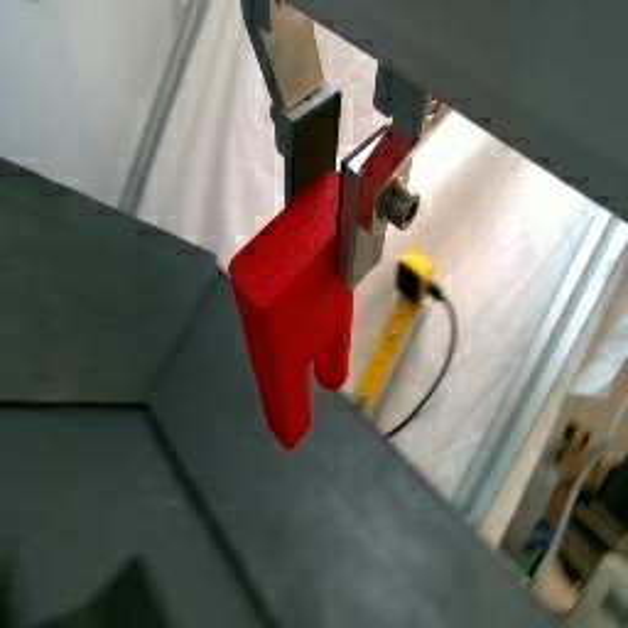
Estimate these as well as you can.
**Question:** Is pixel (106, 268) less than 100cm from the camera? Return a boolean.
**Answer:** true

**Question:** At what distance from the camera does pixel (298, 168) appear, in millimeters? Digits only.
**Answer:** 120

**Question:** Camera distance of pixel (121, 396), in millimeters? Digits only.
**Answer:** 505

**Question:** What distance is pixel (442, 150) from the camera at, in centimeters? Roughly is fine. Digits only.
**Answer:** 60

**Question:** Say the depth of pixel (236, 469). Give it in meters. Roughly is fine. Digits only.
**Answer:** 0.47

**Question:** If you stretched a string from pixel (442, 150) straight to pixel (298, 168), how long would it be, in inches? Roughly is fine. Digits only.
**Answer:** 22

